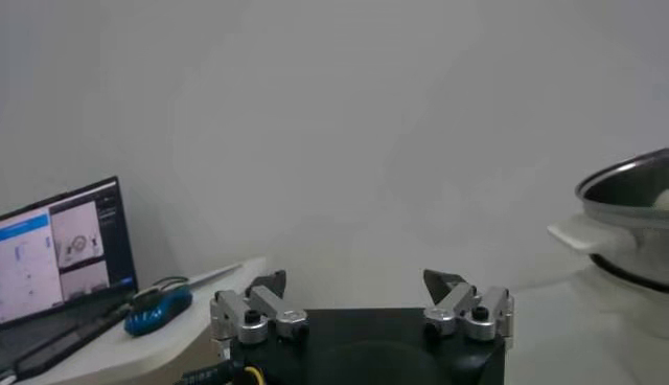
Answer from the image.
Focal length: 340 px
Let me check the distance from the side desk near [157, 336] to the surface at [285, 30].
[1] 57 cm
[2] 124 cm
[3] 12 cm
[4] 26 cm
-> 1
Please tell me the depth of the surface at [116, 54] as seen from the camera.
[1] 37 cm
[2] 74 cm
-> 2
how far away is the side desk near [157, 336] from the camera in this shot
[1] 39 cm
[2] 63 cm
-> 1
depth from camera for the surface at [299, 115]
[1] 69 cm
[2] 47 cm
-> 1
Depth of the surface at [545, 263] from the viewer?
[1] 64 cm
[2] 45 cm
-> 1
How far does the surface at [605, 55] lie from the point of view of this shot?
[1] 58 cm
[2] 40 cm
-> 1
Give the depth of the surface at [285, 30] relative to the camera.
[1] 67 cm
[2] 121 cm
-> 1
